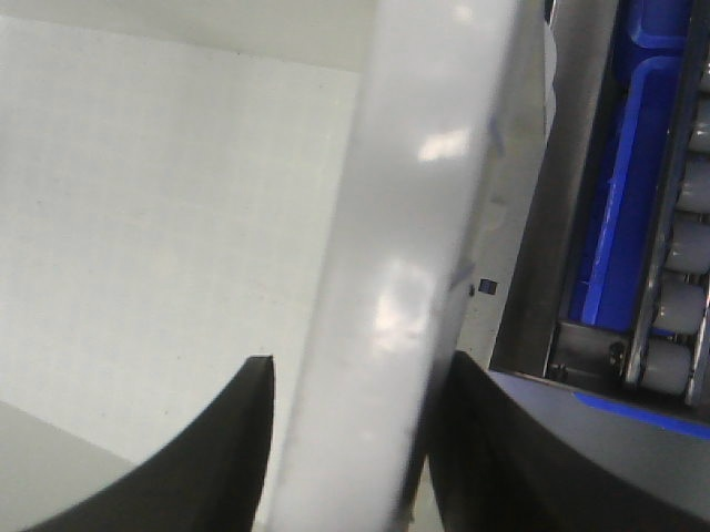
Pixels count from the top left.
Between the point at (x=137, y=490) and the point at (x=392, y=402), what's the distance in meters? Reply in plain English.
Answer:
The real-world distance between the point at (x=137, y=490) and the point at (x=392, y=402) is approximately 0.036 m.
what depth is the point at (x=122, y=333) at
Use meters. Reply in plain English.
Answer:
Measured from the camera, the point at (x=122, y=333) is 0.339 m away.
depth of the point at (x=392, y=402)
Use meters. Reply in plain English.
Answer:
The point at (x=392, y=402) appears at a camera distance of 0.079 m.
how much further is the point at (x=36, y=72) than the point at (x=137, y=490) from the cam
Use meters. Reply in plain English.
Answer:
The offset in depth of the point at (x=36, y=72) relative to the point at (x=137, y=490) is 0.288 m.
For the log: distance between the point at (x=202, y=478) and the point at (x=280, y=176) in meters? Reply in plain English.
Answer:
The point at (x=280, y=176) lies at a distance from the point at (x=202, y=478) of about 0.247 m.
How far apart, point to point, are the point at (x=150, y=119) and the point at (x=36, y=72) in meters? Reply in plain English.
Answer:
The real-world distance between the point at (x=150, y=119) and the point at (x=36, y=72) is approximately 0.095 m.
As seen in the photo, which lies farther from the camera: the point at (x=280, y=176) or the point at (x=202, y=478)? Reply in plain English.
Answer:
As for the point at (x=280, y=176) and the point at (x=202, y=478), the farther away is the point at (x=280, y=176).
